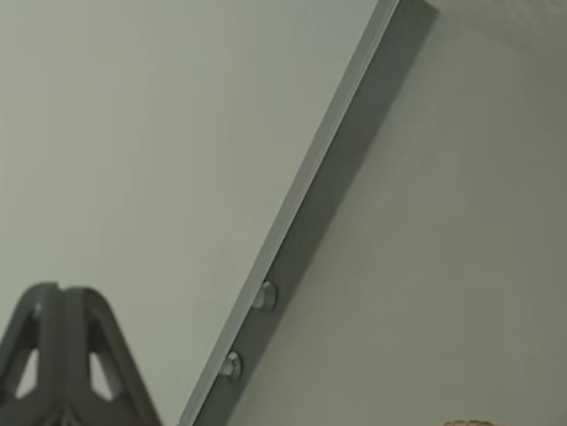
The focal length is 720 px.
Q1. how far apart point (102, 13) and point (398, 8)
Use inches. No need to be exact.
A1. 12 in

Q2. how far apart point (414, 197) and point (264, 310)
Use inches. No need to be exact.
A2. 10 in

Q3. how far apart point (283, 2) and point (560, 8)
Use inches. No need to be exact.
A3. 17 in

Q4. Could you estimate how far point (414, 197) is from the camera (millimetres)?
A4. 742 mm

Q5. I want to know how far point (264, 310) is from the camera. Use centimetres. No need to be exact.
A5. 90 cm

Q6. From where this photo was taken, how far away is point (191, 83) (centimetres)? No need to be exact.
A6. 67 cm

